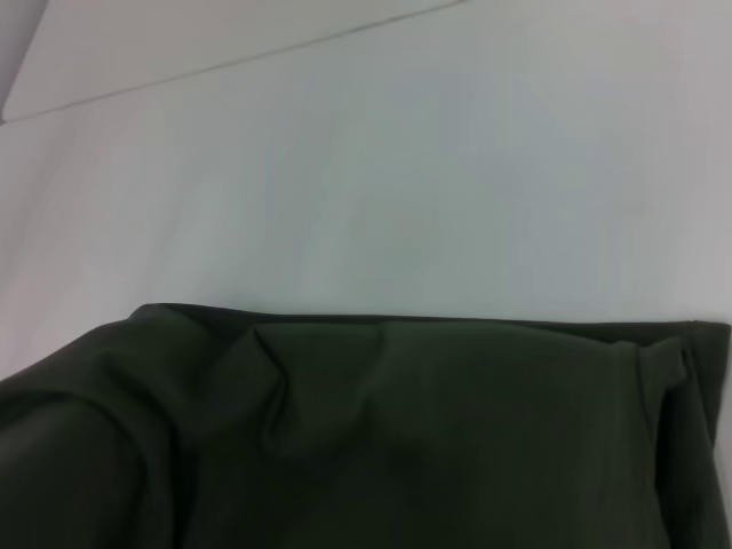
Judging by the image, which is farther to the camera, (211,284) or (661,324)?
(211,284)

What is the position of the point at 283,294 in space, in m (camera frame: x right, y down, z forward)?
(-0.056, 0.011, 0.426)

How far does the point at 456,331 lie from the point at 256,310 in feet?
0.49

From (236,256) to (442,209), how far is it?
0.16m

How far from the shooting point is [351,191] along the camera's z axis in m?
0.42

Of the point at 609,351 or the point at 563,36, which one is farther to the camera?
the point at 563,36

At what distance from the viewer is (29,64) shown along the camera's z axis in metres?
0.87

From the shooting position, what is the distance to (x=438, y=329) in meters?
0.34

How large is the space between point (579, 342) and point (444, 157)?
139 mm

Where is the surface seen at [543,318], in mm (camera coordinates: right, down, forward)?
(78, 19, 317)

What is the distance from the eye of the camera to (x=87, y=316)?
0.56 m

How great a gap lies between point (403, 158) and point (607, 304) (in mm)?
159

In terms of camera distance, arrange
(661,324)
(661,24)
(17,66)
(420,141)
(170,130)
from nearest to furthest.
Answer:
1. (661,324)
2. (661,24)
3. (420,141)
4. (170,130)
5. (17,66)

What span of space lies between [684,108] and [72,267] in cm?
50.5

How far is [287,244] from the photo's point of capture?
44.1 cm

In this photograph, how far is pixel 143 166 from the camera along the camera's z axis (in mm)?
598

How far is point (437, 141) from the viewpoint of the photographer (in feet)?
1.30

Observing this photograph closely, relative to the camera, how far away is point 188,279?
19.24 inches

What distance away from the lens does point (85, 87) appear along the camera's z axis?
0.74m

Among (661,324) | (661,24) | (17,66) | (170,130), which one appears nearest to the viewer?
(661,324)

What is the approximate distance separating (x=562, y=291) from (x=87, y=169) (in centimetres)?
51.1

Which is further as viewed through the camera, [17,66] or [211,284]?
[17,66]

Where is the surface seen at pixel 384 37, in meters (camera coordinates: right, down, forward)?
(0.008, -0.159, 0.461)
